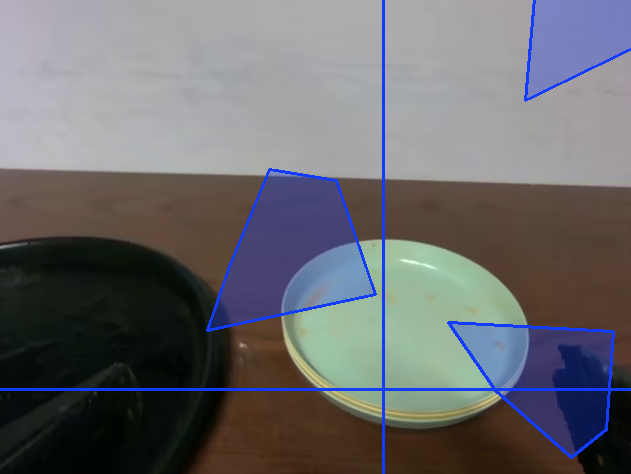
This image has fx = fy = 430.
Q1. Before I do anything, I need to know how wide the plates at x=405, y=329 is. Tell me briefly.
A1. 18.0 centimeters, roughly.

